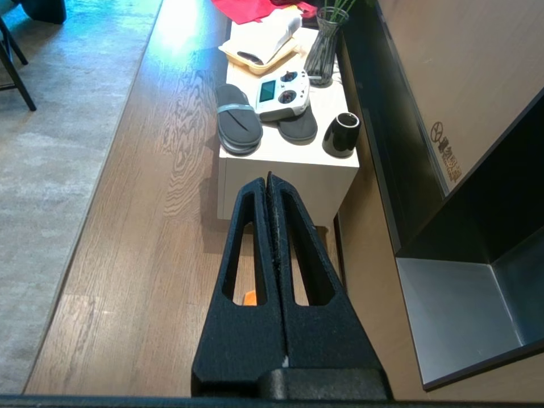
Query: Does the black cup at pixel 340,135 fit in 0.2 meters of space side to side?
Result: yes
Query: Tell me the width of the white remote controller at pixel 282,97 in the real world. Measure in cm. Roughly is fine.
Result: ~15 centimeters
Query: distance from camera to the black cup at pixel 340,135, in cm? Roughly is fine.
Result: ~97 centimeters
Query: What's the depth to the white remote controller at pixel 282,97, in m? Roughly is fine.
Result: ~1.04 meters
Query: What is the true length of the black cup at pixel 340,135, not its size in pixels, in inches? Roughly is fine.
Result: ~5 inches
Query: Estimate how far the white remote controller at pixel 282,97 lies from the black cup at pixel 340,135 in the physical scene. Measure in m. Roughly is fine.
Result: ~0.20 meters
